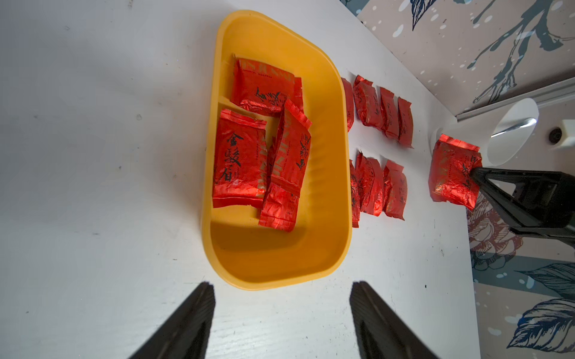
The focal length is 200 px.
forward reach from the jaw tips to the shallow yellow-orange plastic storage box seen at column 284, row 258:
10 cm.
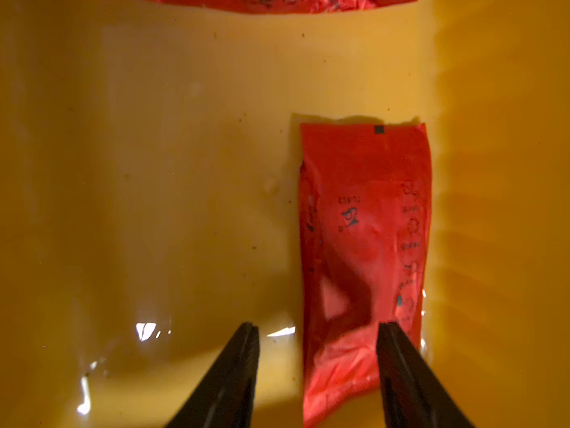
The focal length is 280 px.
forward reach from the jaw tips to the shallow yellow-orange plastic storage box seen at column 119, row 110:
2 cm.
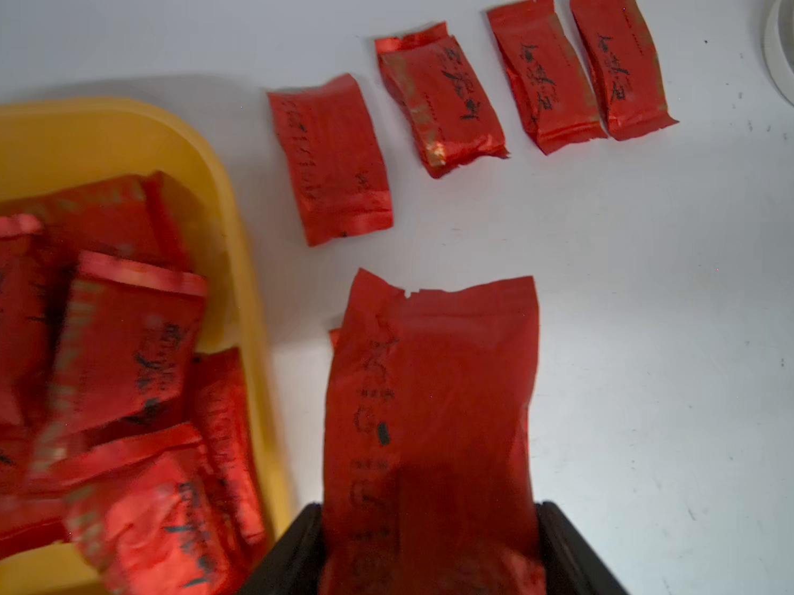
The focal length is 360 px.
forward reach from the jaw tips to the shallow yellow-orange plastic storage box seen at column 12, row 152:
10 cm.
